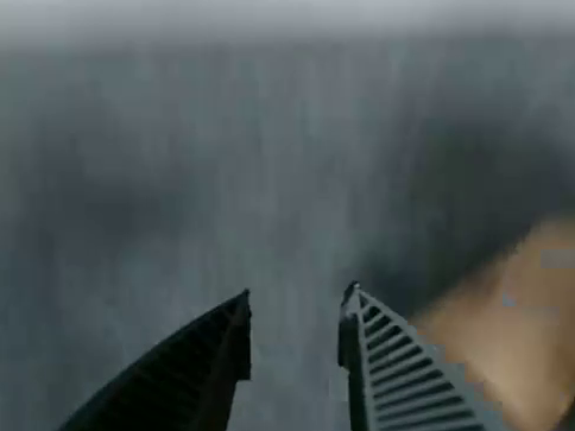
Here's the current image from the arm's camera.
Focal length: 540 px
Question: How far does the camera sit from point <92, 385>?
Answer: roughly 28.5 centimeters

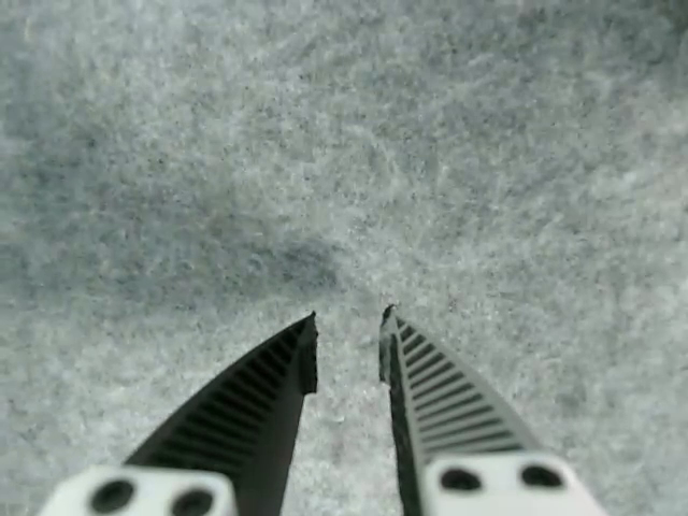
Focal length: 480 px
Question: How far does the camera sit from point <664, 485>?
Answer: roughly 15.2 centimeters

